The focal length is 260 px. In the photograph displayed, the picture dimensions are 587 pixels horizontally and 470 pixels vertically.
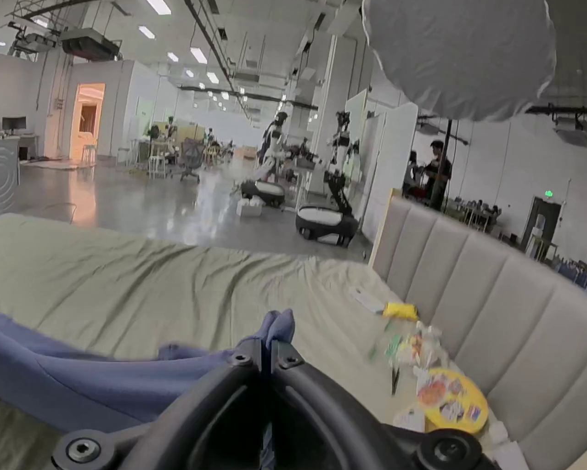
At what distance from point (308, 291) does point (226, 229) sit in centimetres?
221.2

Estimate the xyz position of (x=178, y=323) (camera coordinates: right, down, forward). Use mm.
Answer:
(-278, 220, 576)

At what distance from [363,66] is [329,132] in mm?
1892

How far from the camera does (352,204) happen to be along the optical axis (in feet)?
12.800

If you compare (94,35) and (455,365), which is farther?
(94,35)

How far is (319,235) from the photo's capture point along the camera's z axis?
2943 mm

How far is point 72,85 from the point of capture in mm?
4626

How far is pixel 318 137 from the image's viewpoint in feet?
18.529

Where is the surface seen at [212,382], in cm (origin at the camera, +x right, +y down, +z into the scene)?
(-2.5, 4.7, 7.2)

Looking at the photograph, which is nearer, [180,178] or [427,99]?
[427,99]

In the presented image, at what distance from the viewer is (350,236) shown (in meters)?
2.948

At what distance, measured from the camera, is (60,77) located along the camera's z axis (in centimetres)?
421.1

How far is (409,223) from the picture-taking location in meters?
0.946

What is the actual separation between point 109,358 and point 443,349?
0.862 meters

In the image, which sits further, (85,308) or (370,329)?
(370,329)

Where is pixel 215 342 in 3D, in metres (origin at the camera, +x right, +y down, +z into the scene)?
(-0.176, 0.249, 0.551)

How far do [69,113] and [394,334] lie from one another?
848.3cm

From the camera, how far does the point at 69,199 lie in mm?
2735

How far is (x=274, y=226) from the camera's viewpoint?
3307 millimetres

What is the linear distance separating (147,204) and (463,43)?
374.8 cm

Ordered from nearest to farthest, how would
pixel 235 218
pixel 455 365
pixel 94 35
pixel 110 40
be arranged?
pixel 455 365 < pixel 235 218 < pixel 94 35 < pixel 110 40

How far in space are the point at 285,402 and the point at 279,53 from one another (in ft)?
26.286

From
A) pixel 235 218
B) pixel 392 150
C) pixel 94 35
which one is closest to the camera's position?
pixel 392 150
